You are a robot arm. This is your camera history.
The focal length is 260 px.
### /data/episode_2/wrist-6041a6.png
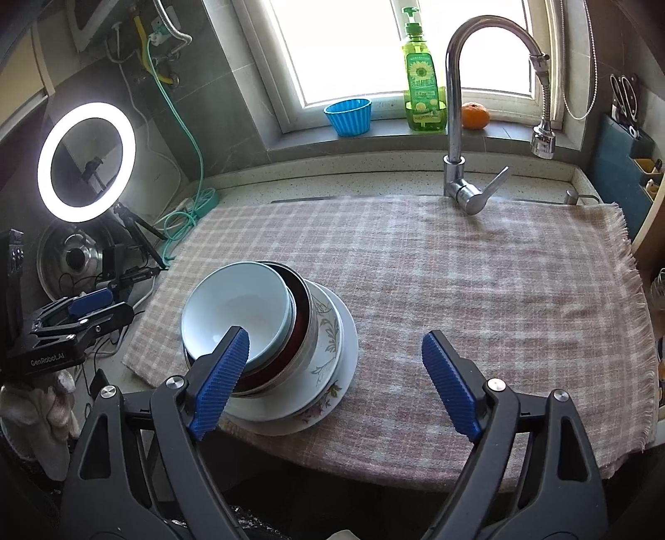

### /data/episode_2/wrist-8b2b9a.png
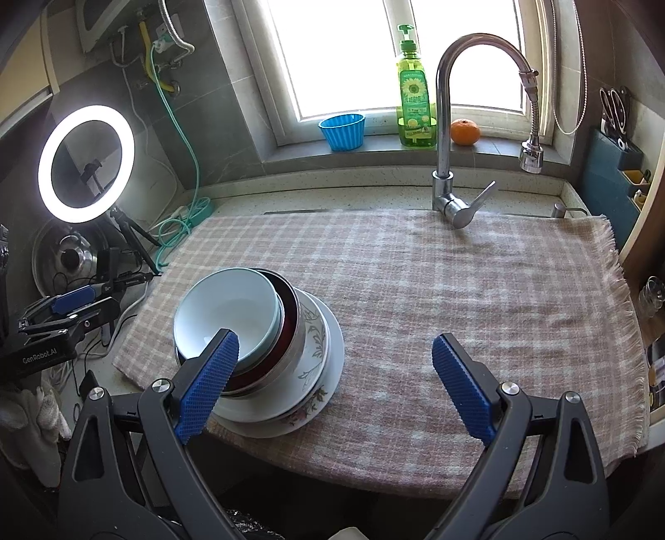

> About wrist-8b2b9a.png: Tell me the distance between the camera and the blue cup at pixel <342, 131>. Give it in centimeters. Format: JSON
{"estimate_cm": 51.9}
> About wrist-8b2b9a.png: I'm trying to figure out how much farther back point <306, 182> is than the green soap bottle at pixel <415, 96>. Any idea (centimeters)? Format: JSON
{"estimate_cm": 20.8}
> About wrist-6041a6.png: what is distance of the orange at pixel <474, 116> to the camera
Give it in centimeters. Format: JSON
{"estimate_cm": 41.7}
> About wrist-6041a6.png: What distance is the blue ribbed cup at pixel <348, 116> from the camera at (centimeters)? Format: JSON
{"estimate_cm": 48.8}
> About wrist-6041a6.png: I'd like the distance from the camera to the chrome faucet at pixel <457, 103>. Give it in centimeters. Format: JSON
{"estimate_cm": 27.7}
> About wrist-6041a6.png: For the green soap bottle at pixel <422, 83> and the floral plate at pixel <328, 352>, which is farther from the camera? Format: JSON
{"estimate": "green soap bottle"}
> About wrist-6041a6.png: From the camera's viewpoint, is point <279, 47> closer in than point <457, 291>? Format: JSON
{"estimate": false}
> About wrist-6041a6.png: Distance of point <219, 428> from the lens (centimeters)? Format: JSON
{"estimate_cm": 25.5}
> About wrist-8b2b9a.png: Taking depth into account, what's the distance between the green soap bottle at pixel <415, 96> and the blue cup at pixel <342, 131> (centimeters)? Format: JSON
{"estimate_cm": 18.2}
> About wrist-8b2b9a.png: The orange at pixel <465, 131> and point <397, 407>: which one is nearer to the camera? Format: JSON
{"estimate": "point <397, 407>"}
